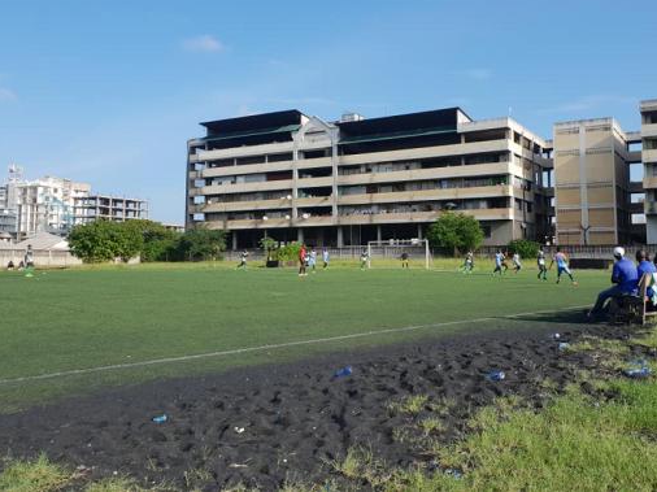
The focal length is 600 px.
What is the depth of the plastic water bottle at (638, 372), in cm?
659.8
